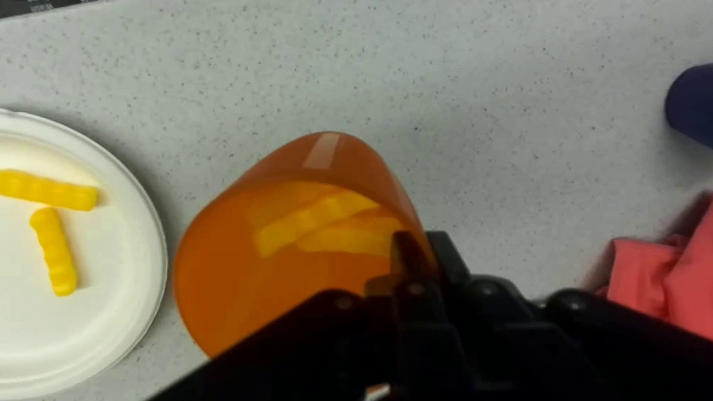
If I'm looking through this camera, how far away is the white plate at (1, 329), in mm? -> 299 mm
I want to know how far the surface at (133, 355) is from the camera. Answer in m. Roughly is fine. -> 0.33 m
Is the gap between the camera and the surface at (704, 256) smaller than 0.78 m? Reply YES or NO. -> YES
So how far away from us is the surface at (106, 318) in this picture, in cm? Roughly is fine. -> 31 cm
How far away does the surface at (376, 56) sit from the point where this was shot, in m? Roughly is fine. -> 0.33 m
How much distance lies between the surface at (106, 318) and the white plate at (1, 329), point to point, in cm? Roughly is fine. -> 6 cm
